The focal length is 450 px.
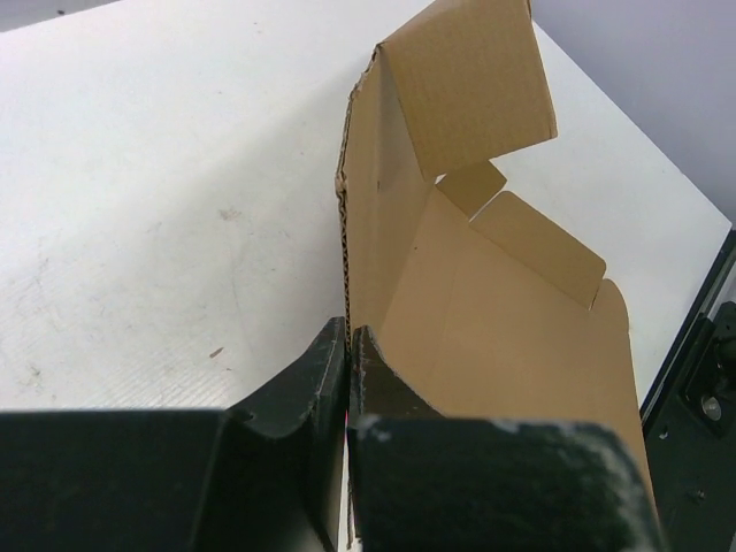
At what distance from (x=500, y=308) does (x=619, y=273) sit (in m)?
0.222

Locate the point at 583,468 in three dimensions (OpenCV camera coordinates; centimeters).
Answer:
(1.5, 1.3, 3.1)

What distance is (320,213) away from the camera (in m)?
0.450

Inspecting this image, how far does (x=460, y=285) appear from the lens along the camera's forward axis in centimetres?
44.1

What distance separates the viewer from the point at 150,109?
0.429 meters

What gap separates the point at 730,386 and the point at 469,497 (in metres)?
0.670

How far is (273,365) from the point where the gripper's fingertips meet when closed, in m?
0.248

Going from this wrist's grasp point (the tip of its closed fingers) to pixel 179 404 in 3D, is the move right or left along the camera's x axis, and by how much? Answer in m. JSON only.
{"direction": "left", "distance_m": 0.137}

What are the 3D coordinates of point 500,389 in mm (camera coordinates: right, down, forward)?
(122, 97, 407)

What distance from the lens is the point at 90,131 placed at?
400 millimetres

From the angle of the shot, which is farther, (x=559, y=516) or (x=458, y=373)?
(x=458, y=373)

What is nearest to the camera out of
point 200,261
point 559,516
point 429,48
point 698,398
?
point 559,516

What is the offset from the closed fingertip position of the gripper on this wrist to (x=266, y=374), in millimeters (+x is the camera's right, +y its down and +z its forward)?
(-78, 60, 226)

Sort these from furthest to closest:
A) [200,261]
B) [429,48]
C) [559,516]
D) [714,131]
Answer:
[714,131]
[200,261]
[429,48]
[559,516]

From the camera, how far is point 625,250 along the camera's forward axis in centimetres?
58.7

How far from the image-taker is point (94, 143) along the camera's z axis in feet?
1.305

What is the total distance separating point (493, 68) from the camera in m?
0.167

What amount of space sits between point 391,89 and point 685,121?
2.449 ft

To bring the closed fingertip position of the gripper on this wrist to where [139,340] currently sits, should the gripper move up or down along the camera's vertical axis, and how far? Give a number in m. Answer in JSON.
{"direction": "down", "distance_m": 0.030}

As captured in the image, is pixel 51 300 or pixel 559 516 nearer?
pixel 559 516

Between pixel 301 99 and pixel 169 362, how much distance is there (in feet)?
1.022

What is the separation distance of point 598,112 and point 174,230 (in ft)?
2.088

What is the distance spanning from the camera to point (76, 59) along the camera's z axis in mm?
422

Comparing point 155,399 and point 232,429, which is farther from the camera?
point 155,399

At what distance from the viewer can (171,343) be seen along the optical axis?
359 mm

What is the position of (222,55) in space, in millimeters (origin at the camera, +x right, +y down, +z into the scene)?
(-154, -242, 481)

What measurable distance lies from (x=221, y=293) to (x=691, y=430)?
53.3 centimetres
